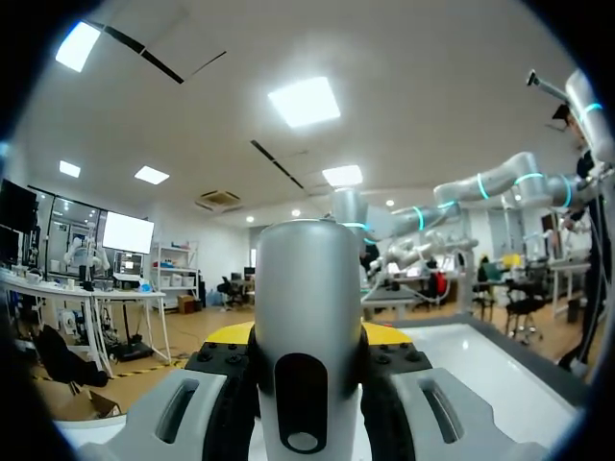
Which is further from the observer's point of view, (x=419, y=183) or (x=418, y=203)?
(x=418, y=203)

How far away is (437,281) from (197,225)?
5969 mm

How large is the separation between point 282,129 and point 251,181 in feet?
5.104

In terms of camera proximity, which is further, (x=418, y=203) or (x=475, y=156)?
(x=418, y=203)

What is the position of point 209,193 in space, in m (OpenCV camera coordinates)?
(-2.147, -0.923, 3.825)

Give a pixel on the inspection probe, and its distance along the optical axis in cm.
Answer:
(307, 279), 7.6 cm

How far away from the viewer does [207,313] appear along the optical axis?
384.9 cm

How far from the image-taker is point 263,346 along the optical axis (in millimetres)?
75

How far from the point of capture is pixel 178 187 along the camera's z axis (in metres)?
3.371

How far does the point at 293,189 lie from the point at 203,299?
3427 mm

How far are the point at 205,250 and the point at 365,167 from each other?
4.307 m

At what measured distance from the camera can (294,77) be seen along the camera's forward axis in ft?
4.775

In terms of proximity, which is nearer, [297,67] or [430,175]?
[297,67]

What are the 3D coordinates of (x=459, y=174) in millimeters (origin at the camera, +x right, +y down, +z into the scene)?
(2805, -1204, 2998)

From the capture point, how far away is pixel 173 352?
162.0 cm

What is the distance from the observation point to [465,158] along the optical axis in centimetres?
250.1

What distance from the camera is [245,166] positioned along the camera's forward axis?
9.849 ft

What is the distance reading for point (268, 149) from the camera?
2612mm
